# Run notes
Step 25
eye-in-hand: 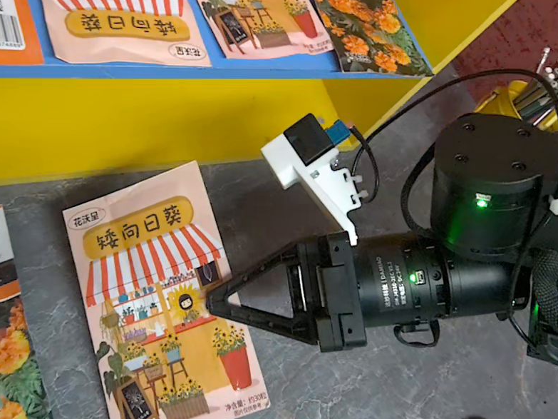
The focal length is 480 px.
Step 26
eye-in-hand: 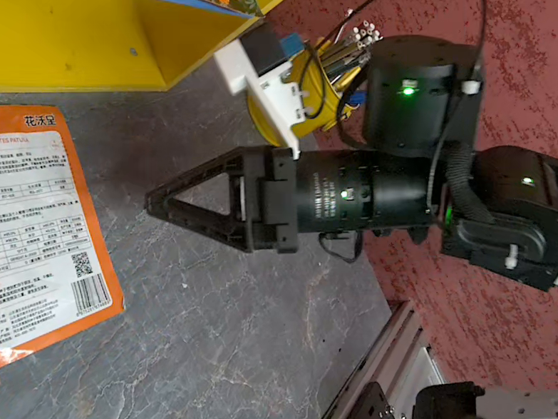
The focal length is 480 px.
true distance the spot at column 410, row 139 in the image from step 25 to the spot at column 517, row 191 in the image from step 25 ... 423 millimetres
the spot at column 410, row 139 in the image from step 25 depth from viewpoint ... 672 millimetres
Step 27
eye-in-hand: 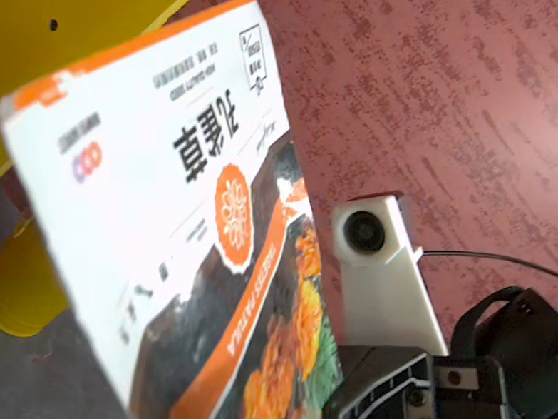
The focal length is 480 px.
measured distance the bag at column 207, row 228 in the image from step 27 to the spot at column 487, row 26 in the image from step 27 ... 602 millimetres
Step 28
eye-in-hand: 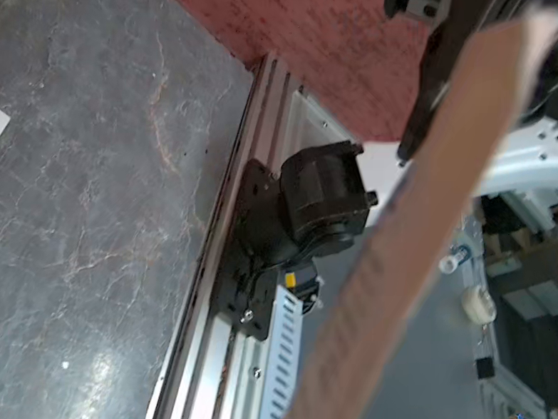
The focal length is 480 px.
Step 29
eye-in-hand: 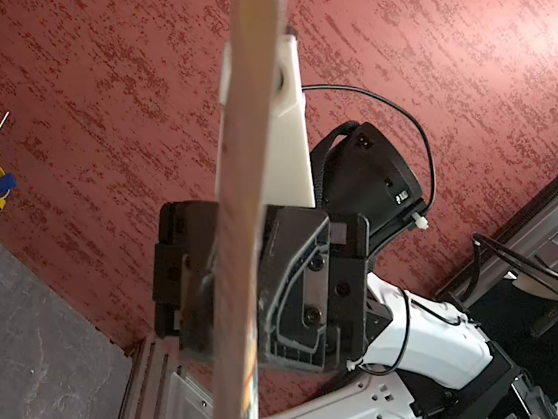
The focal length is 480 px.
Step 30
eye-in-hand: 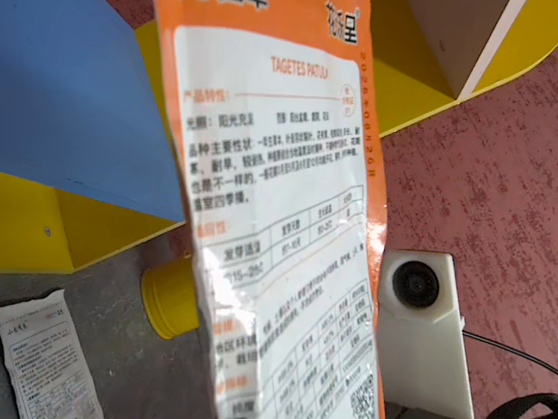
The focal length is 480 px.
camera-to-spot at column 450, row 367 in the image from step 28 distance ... 747 millimetres
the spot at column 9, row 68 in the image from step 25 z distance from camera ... 259 millimetres
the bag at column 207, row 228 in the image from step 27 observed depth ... 101 millimetres
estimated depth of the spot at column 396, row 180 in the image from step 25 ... 619 millimetres
